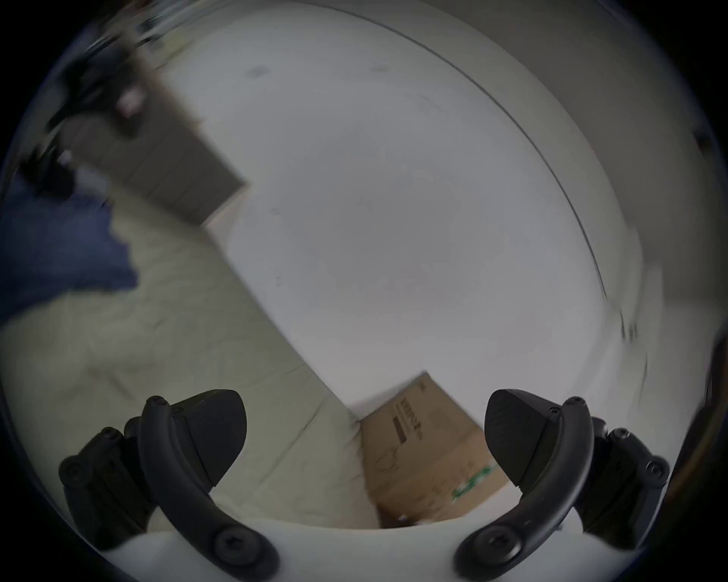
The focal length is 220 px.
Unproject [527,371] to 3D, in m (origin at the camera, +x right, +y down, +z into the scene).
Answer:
(1.229, 0.600, 1.235)

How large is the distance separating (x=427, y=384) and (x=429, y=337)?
267mm

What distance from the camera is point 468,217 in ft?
3.97

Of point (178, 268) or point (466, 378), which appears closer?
point (178, 268)

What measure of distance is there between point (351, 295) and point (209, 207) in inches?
37.37

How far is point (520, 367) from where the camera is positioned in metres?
1.23

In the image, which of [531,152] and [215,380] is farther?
[531,152]

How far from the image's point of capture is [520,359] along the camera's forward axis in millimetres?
1227

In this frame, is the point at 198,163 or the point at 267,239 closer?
the point at 198,163

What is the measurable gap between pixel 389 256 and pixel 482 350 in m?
0.84

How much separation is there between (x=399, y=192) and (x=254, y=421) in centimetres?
127.4

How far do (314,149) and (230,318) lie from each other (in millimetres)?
1090

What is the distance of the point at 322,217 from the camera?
1.13m

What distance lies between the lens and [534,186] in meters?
1.28

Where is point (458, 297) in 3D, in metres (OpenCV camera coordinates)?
(0.562, 0.037, 1.196)

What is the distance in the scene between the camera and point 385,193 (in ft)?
3.82

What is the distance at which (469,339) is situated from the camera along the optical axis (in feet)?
3.93

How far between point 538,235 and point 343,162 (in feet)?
4.97

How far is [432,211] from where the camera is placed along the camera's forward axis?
1.19m

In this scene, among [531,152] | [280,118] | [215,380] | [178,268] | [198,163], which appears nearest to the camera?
[215,380]

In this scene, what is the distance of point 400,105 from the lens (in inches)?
46.63

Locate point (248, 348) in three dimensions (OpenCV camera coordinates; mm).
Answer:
(-403, 201, 670)

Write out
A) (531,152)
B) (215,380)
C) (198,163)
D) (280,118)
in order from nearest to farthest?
(215,380) → (198,163) → (280,118) → (531,152)
